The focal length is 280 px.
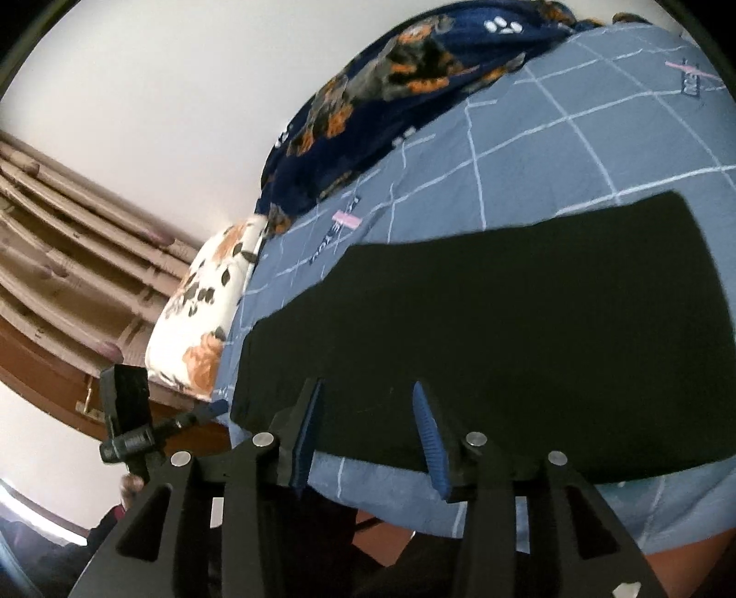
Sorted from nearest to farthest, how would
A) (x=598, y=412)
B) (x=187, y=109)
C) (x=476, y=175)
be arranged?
(x=598, y=412), (x=476, y=175), (x=187, y=109)

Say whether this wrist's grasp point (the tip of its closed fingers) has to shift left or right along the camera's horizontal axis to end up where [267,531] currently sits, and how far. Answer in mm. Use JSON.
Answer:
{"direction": "left", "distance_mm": 23}

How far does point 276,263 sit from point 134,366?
1.319 ft

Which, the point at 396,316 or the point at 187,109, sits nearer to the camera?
the point at 396,316

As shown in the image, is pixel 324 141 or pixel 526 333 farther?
pixel 324 141

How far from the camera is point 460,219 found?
25.5 centimetres

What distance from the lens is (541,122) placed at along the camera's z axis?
0.21 meters

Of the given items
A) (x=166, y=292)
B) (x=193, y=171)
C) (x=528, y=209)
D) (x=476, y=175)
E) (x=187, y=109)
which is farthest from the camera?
(x=166, y=292)

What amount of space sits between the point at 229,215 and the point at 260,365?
0.78m

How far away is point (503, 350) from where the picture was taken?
0.537ft

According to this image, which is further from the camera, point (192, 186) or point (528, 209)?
point (192, 186)

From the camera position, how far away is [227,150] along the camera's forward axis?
2.217ft

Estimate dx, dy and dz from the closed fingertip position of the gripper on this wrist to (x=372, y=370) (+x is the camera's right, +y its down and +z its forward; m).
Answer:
(0.004, 0.013, 0.110)

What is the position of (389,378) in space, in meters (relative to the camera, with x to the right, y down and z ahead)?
(0.019, 0.053, 0.224)

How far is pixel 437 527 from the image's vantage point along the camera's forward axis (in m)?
0.14

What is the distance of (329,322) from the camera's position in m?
0.31

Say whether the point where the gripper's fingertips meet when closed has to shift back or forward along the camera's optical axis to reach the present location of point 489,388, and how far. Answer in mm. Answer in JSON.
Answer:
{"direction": "forward", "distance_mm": 32}

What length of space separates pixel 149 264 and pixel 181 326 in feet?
1.46

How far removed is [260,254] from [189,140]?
45.5cm

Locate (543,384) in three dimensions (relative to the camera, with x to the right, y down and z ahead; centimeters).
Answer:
(10.1, 4.1, 13.6)

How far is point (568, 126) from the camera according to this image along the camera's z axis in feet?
0.60

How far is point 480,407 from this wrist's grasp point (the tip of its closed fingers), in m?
0.08

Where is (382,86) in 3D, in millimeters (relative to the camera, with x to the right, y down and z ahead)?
(27, -362, 347)

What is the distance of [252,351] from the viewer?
0.44 metres

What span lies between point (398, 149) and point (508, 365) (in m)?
0.39

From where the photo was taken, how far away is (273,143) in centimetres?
65.5

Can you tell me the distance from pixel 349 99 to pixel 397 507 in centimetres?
56.8
